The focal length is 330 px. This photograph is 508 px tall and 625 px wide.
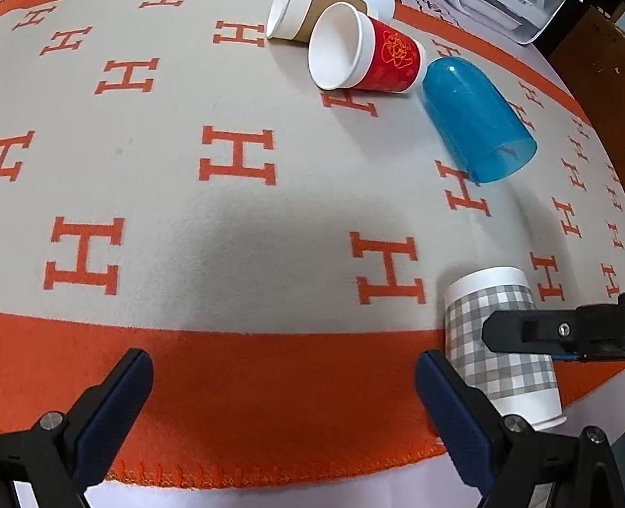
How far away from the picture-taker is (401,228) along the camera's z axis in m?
0.21

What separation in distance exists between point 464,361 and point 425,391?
0.06 m

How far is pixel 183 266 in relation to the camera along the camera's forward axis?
0.522 feet

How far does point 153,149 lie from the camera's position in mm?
179

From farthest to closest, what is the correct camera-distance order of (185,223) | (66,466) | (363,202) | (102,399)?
(363,202) → (185,223) → (102,399) → (66,466)

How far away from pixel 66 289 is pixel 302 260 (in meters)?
0.13

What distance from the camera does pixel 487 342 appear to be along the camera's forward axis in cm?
13.1

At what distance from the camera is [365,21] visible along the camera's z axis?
0.612 feet

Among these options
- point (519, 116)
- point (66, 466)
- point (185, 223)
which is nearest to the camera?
point (66, 466)

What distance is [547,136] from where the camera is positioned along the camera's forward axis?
349 mm

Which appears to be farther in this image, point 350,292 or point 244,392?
point 350,292

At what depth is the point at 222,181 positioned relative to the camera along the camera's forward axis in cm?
18.4

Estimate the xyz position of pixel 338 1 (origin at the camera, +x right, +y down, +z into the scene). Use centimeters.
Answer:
(2.8, -21.0, 21.5)

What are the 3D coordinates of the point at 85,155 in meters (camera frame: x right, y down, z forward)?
(-0.140, -0.064, 0.164)

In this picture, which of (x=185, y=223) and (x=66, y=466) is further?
(x=185, y=223)

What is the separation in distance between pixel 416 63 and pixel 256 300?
8.42 inches

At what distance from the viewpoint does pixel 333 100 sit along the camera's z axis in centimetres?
23.6

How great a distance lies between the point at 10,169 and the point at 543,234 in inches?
17.27

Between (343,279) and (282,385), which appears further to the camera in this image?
(343,279)

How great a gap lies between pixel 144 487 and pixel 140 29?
34.8cm

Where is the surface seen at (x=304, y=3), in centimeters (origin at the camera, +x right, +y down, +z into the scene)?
(-0.1, -19.9, 20.6)

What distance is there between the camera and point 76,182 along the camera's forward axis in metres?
0.16

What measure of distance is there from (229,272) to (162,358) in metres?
0.06
